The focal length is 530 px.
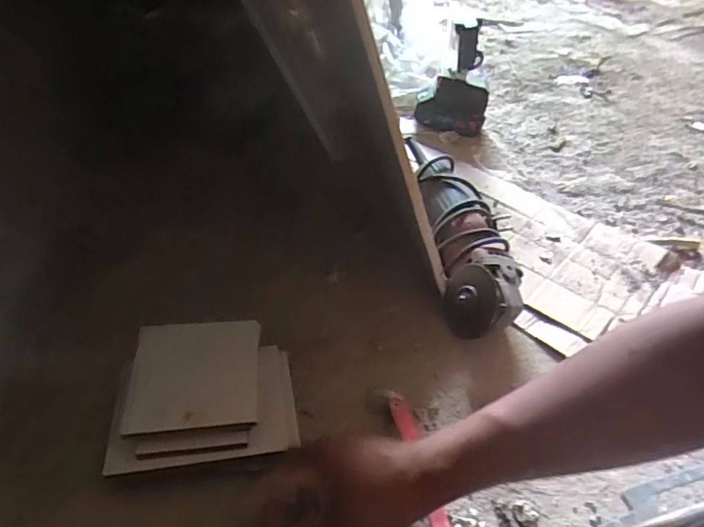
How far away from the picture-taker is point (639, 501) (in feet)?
1.394

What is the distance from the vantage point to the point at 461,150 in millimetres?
865

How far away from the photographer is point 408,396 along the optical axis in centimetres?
50.3

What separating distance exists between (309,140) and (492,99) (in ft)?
1.532

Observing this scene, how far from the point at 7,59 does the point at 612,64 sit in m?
1.210

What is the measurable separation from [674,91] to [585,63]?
202 mm

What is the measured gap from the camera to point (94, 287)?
61.3 cm

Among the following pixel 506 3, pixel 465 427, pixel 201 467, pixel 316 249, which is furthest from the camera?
pixel 506 3

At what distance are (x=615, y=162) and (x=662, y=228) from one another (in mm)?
174

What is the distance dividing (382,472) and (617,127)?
890 mm

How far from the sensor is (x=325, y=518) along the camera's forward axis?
1.118 ft

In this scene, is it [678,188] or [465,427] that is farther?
[678,188]

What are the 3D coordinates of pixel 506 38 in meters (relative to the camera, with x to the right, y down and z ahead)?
(0.382, -0.556, 1.300)

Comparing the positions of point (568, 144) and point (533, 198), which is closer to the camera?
point (533, 198)

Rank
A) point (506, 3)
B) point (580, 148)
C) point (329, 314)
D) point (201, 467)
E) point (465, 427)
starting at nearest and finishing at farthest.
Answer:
point (465, 427) → point (201, 467) → point (329, 314) → point (580, 148) → point (506, 3)

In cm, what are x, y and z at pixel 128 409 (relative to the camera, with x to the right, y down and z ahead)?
(-16.7, 10.9, 39.2)

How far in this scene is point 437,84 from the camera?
880 millimetres

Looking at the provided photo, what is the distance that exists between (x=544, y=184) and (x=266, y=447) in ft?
1.970

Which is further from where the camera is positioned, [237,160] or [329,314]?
[237,160]

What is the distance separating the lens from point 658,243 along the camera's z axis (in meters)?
0.699

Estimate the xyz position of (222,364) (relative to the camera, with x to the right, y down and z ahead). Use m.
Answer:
(-0.108, 0.084, 0.437)

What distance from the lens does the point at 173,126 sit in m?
0.795

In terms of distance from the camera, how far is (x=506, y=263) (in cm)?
55.6
